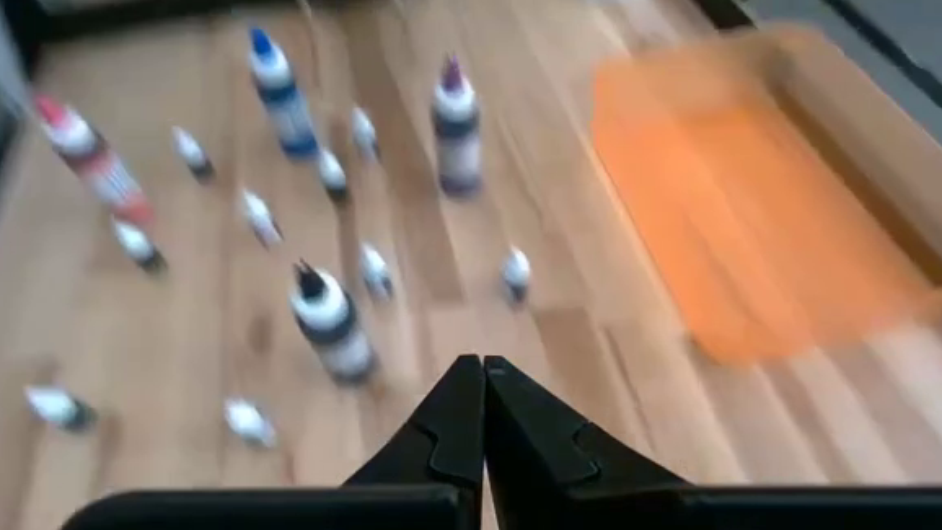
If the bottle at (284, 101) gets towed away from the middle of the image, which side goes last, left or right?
Right

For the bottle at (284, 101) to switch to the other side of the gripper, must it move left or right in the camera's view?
Right

